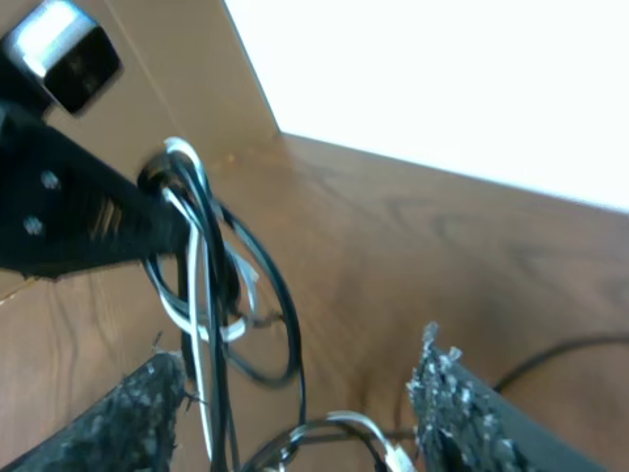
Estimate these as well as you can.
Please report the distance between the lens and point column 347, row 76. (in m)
0.701 m

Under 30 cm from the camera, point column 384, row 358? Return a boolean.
false

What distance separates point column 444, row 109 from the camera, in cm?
57.4 cm

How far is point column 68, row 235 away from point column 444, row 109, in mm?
511 mm

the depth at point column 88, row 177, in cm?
18.4 cm

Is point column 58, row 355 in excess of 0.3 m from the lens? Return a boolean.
true

